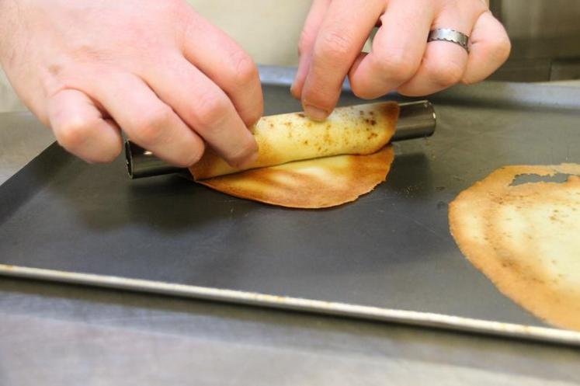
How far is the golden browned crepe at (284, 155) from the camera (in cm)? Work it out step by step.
Edge pixels: (191, 173), (394, 150)
Actual size ≈ 10.1 cm
Apparent size = √((394 - 191)² + (173 - 150)²) = 204 px
Focal length ≈ 1000 px
Depth = focal length · actual size / apparent size = 1000 · 10.1 / 204 = 49.5 cm
